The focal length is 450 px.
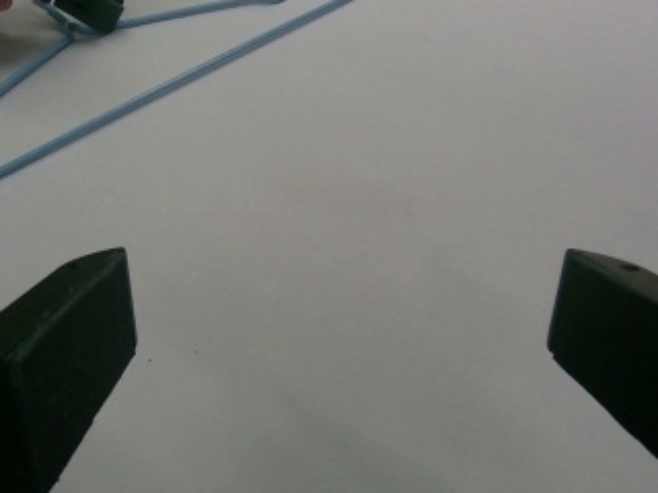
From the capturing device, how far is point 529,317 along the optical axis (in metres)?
0.197

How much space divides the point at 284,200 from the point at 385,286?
0.069 meters

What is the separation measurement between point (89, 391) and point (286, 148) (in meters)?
0.196

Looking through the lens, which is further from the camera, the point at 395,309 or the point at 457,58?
the point at 457,58

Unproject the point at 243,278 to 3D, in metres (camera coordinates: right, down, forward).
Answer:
(-0.040, 0.015, 0.205)

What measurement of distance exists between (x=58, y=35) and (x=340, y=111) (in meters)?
0.221

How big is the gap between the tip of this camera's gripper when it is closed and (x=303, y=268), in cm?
9.7

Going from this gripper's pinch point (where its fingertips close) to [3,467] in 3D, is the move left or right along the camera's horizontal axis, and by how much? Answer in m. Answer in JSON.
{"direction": "left", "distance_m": 0.045}

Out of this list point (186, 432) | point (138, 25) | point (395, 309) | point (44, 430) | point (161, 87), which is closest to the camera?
point (44, 430)

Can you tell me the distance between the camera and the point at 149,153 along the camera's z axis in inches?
9.74

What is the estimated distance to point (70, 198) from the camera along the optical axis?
0.752ft

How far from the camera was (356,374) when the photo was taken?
18.2 cm

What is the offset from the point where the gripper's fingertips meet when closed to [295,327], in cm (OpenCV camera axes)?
(-1.6, 2.9, 8.0)

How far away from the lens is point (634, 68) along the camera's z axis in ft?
0.952

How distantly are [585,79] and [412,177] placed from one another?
13.9cm

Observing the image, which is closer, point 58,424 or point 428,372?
point 58,424

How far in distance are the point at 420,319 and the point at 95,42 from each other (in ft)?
0.962

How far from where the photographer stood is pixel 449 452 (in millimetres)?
167

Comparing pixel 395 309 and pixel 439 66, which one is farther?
pixel 439 66

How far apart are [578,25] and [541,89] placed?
79 mm

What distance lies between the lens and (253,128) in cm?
25.9

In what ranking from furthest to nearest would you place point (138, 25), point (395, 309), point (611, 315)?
point (138, 25), point (395, 309), point (611, 315)

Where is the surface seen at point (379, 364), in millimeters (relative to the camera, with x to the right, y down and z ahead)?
(20, 48, 185)

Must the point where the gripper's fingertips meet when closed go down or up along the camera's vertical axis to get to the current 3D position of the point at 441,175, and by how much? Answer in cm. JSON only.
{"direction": "up", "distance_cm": 4.4}

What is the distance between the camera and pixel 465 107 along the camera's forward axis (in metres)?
0.269

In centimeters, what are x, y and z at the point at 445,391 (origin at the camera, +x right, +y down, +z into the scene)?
(4.5, 5.7, 17.9)

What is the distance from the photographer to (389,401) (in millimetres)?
177
